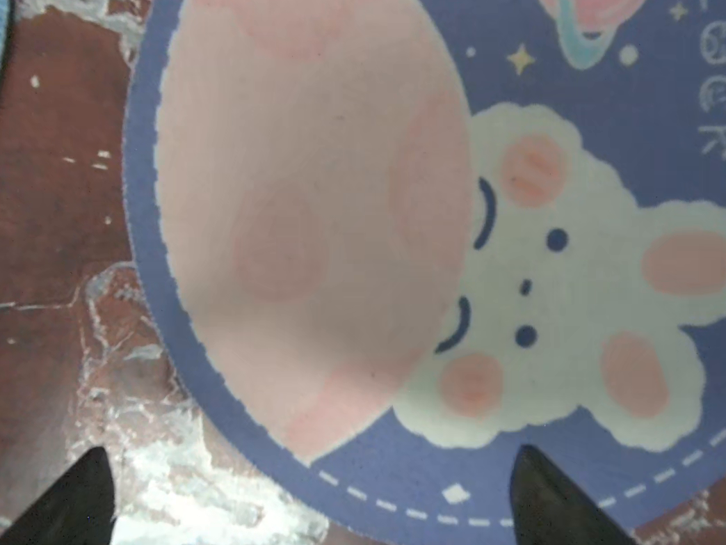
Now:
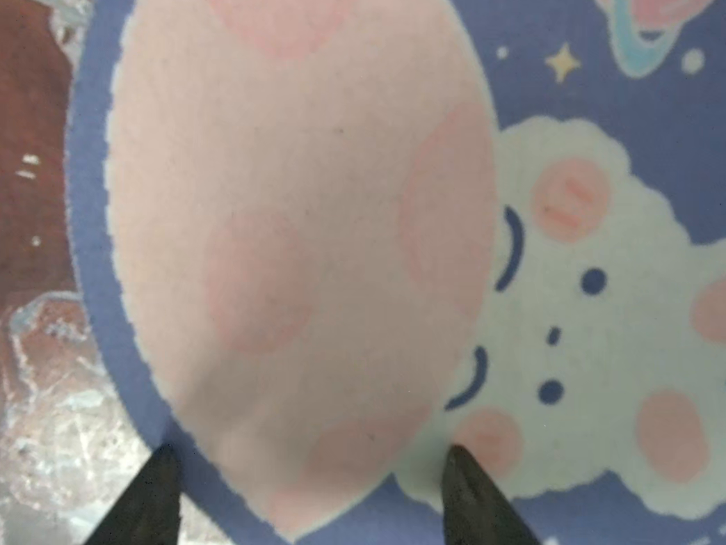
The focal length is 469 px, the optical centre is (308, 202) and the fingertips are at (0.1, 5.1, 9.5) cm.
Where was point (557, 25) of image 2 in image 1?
[514, 29]
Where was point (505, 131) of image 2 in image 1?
[476, 115]
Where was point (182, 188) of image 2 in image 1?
[215, 166]
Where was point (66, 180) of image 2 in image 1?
[123, 162]
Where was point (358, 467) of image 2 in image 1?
[362, 402]
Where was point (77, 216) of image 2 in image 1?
[131, 191]
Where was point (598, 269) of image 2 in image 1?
[560, 229]
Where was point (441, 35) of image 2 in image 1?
[421, 39]
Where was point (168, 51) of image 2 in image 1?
[204, 58]
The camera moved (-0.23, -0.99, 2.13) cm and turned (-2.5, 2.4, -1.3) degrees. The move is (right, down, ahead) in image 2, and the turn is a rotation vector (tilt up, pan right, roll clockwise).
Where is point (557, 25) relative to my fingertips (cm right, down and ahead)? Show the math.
Match in image 1: (514, 29)
Lens distortion: small
With the camera's turn undone = (514, 29) rotated by (2.5, -2.4, 1.3) degrees = (498, 13)
Shift in x = 498 − 557 = -59 px
Pixels from centre = 498 − 308 = 190 px
Depth = (focal length × move right − pixels from centre × move ahead) ÷ shift = (469 × (-0.23) − 190 × 2.13) ÷ (-59) = (-107.87 − 404.7) ÷ (-59) = -512.57 ÷ (-59) = 8.7 cm
Right of the camera ≈ 4.6 cm
Down from the camera ≈ -3.1 cm
From the fingertips = (right, down, depth) − fingertips = (4.6, -3.1, 8.7) − (0.1, 5.1, 9.5) = (4.5, -8.2, -0.8) cm
Would closing now pinch that exact spot? no
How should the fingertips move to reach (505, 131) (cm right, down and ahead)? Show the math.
Match in image 1: (476, 115)
Lens distortion: small
With the camera's turn undone = (476, 115) rotated by (2.5, -2.4, 1.3) degrees = (458, 99)
Shift in x = 458 − 505 = -47 px
Pixels from centre = 458 − 308 = 150 px
Depth = (focal length × move right − pixels from centre × move ahead) ÷ shift = (469 × (-0.23) − 150 × 2.13) ÷ (-47) = (-107.87 − 319.5) ÷ (-47) = -427.37 ÷ (-47) = 9.1 cm
Right of the camera = (x − centre x) × depth ÷ focal length = (505 − 308) × 9.1 ÷ 469 = 3.8 cm
Down from the camera = (y − centre y) × depth ÷ focal length = (131 − 202) × 9.1 ÷ 469 = -1.4 cm
From the fingertips = (right, down, depth) − fingertips = (3.8, -1.4, 9.1) − (0.1, 5.1, 9.5) = (3.7, -6.5, -0.4) cm
Would closing now pinch that exact spot? no
